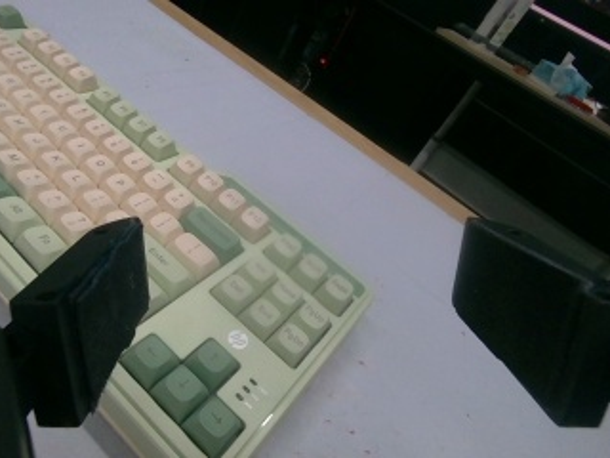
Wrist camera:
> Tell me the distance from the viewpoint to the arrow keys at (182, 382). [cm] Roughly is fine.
Estimated at 17 cm.
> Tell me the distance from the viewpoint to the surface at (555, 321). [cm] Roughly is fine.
Estimated at 8 cm.
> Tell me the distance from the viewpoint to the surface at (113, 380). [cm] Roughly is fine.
Estimated at 16 cm.
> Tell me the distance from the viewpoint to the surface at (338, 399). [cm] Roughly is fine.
Estimated at 23 cm.
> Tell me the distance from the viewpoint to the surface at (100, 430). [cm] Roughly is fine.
Estimated at 16 cm.
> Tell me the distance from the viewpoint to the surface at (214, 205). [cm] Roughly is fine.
Estimated at 25 cm.
